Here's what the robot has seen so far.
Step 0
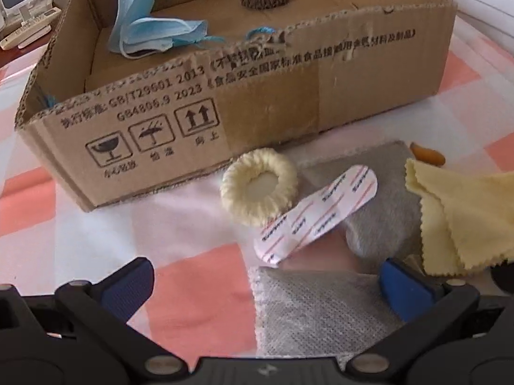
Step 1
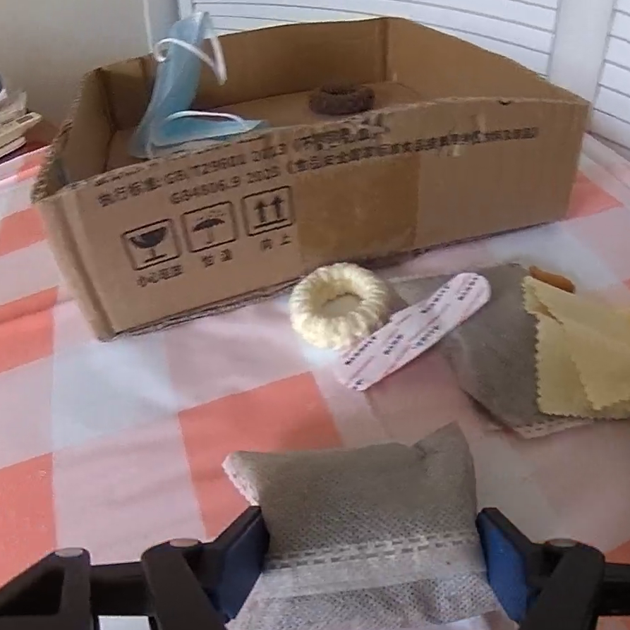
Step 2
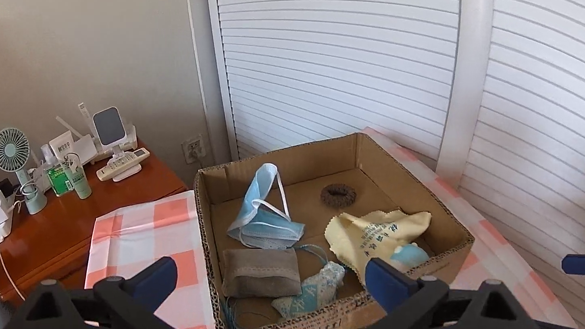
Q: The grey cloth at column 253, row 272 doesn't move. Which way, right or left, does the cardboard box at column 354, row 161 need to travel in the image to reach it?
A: Left
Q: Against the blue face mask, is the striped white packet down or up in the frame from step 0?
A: Down
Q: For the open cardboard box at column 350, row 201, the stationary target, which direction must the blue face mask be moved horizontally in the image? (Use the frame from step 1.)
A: Right
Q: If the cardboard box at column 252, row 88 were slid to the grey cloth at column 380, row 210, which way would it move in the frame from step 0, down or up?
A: Down
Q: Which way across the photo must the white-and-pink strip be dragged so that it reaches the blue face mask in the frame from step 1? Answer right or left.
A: Left
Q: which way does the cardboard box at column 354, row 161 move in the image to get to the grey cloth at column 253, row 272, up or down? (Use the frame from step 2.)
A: Down
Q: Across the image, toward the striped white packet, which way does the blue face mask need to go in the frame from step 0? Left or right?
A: Right
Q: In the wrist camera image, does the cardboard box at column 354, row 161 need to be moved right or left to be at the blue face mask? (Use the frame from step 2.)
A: Left
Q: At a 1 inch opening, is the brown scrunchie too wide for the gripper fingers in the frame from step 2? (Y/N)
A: Y
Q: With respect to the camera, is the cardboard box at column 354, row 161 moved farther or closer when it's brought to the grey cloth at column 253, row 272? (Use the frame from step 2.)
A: Closer
